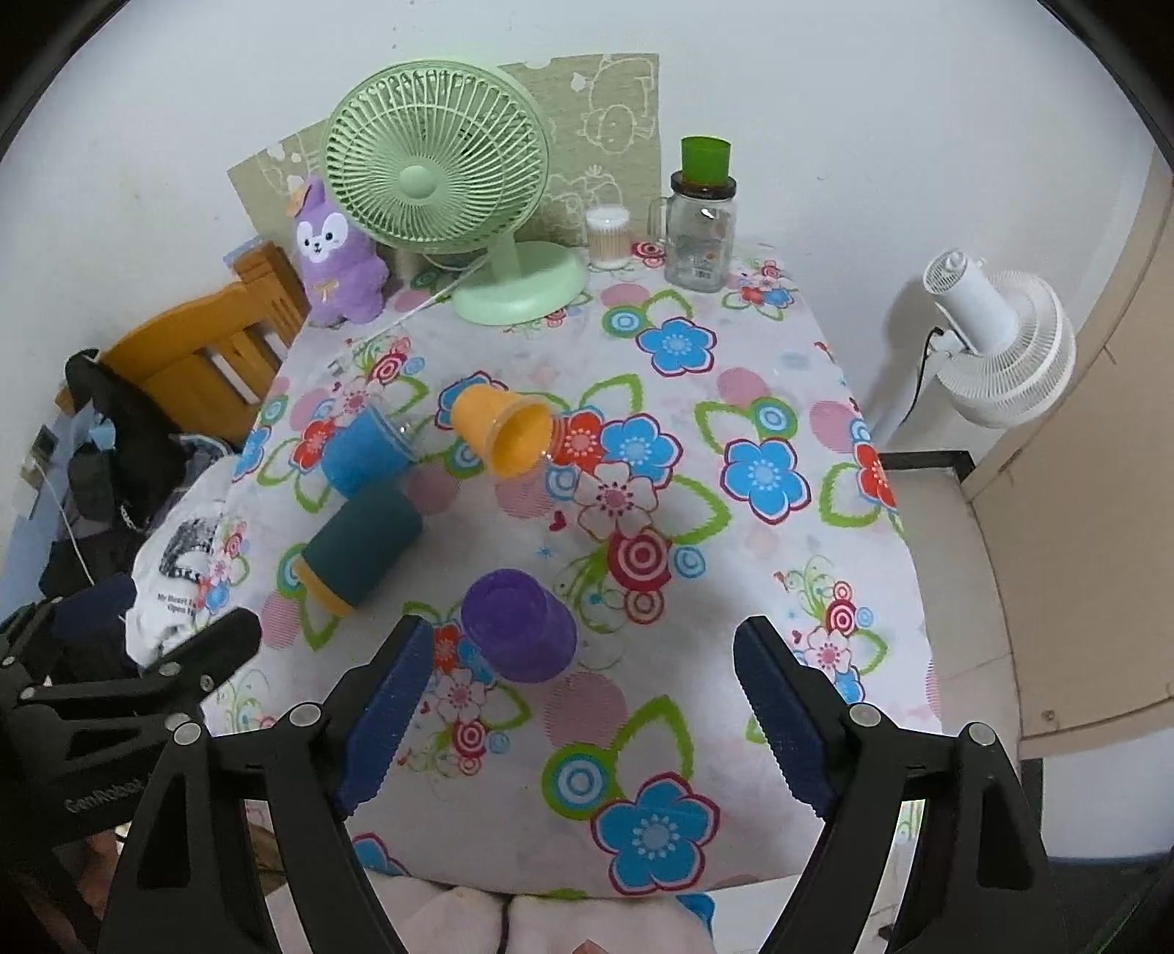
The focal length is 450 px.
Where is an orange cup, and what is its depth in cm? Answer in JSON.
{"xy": [495, 415], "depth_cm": 33.5}
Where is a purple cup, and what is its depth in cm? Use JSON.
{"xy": [519, 627], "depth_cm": 24.8}
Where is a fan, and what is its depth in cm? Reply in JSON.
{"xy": [434, 150], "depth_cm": 27.0}
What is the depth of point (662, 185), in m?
0.489
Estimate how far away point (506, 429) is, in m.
0.382
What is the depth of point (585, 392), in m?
0.430
